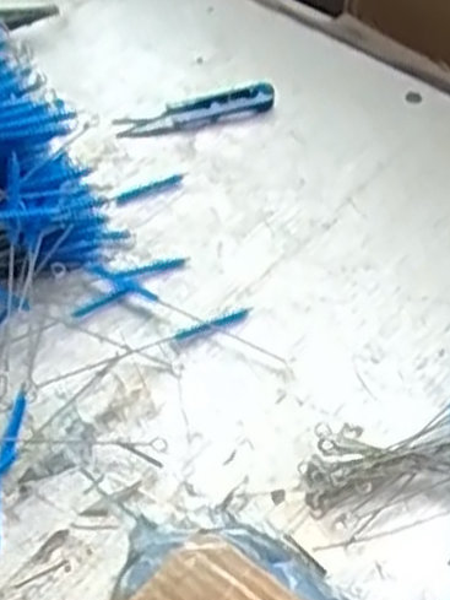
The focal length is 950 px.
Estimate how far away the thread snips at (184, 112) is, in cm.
59.7
